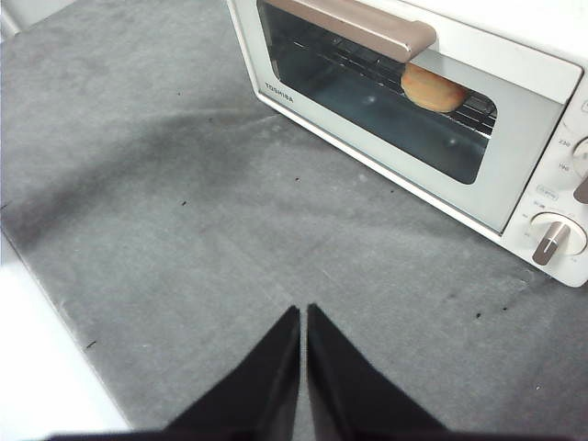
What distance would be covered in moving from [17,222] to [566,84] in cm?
51.3

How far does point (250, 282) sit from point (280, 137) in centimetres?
18.0

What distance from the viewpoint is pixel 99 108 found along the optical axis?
1.777 ft

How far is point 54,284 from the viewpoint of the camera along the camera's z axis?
0.41m

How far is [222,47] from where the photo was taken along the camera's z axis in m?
0.58

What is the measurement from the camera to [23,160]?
50.9 centimetres

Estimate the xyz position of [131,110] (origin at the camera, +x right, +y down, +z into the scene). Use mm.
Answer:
(-216, -138, 531)

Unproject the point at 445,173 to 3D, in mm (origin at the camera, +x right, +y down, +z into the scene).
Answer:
(117, -37, 336)

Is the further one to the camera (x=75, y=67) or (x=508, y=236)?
(x=75, y=67)

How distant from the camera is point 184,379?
341 millimetres

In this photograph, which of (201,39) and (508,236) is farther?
(201,39)

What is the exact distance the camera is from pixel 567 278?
30.8 cm

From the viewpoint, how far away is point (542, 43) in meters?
0.20

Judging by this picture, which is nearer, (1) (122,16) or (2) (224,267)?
(2) (224,267)

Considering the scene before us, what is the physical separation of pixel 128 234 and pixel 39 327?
4.50 inches

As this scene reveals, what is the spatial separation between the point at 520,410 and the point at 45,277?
43.4 cm

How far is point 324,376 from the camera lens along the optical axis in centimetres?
8.7

